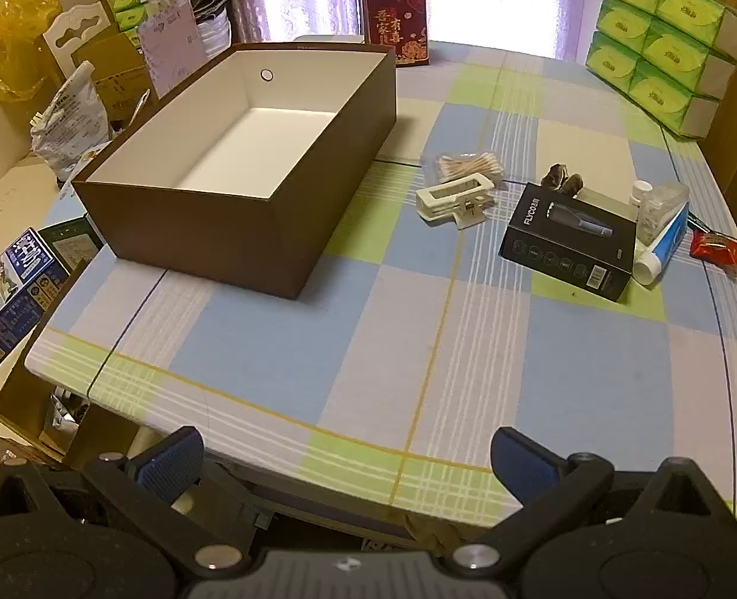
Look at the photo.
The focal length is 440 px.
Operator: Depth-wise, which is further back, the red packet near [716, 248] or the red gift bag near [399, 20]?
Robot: The red gift bag is deeper.
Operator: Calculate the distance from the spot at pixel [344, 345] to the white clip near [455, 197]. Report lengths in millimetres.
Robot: It comes to 196 mm.
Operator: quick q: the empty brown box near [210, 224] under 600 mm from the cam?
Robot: Yes.
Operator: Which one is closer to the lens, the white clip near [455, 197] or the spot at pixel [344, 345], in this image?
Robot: The spot at pixel [344, 345] sits closer.
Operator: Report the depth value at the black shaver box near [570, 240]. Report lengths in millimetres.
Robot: Roughly 381 mm.
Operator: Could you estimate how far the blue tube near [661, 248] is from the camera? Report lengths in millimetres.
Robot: It's 389 mm away.
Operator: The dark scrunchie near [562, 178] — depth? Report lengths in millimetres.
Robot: Depth: 430 mm.
